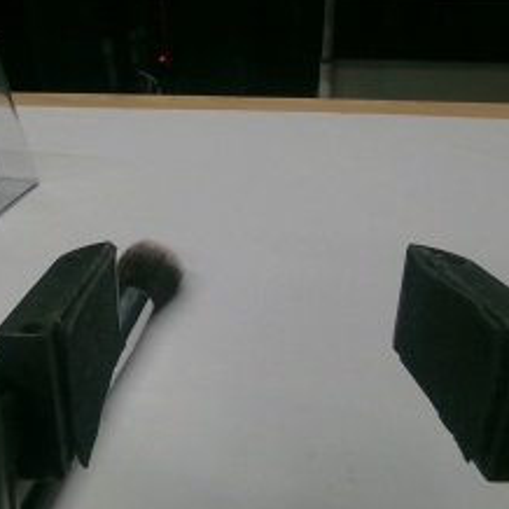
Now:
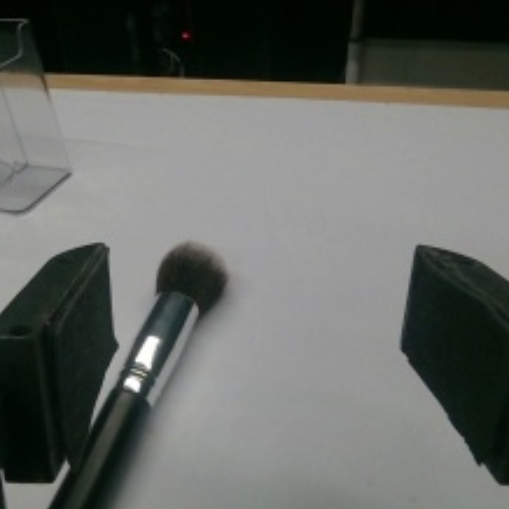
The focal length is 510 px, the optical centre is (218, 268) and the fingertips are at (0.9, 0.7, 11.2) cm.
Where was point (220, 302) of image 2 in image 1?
[176, 297]
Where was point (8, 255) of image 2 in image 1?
out of view
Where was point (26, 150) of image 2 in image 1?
out of view
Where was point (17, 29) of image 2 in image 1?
out of view
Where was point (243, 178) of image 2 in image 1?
[206, 184]
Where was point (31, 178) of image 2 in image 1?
out of view
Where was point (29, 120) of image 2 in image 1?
out of view
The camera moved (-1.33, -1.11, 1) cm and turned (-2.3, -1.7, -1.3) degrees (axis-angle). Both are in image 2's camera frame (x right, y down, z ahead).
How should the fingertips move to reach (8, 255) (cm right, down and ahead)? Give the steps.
In image 1: out of view, so can't triangulate
Depth by eye ≈ 28.5 cm
Right of the camera = (x - centre x) × depth / focal length = (8 - 218) × 28.5 / 510 = -11.7 cm
Down from the camera = (y - centre y) × depth / focal length = (255 - 268) × 28.5 / 510 = -0.7 cm
From the fingertips = (right, down, depth) - fingertips = (-11.7, -0.7, 28.5) - (0.9, 0.7, 11.2) = (-12.6, -1.4, 17.3) cm
Between the fingers? no
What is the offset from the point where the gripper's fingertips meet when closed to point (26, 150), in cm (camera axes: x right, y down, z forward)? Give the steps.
In image 1: out of view, so can't triangulate
Depth by eye ≈ 31.0 cm
Right of the camera = (x - centre x) × depth / focal length = (26 - 218) × 31.0 / 510 = -11.7 cm
Down from the camera = (y - centre y) × depth / focal length = (150 - 268) × 31.0 / 510 = -7.2 cm
From the fingertips = (right, down, depth) - fingertips = (-11.7, -7.2, 31.0) - (0.9, 0.7, 11.2) = (-12.6, -7.9, 19.8) cm
Between the fingers? no
